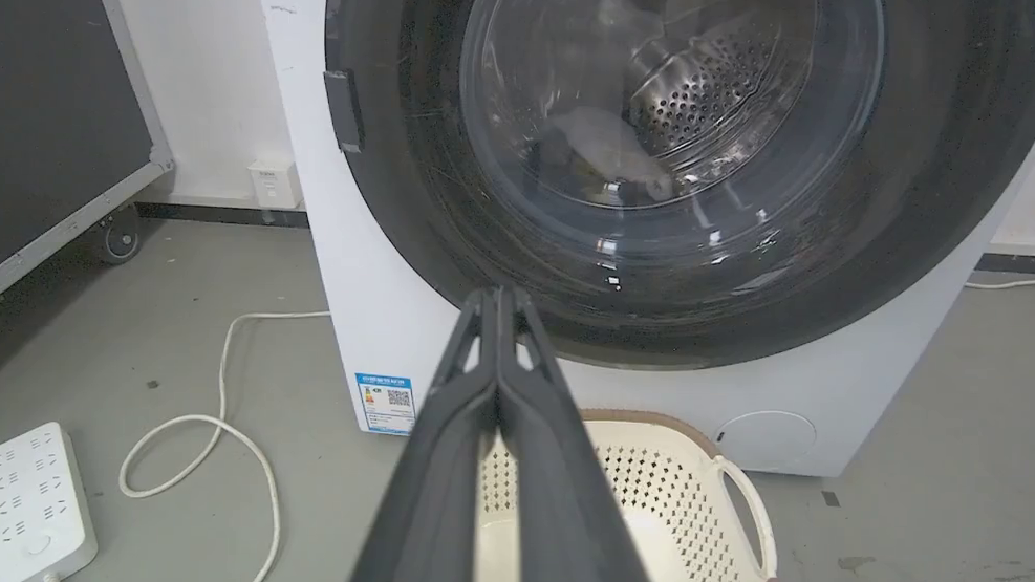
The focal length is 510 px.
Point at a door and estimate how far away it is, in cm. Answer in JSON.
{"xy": [970, 115], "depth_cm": 32.6}
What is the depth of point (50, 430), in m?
0.691
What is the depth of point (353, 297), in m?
0.544
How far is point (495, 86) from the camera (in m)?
0.426
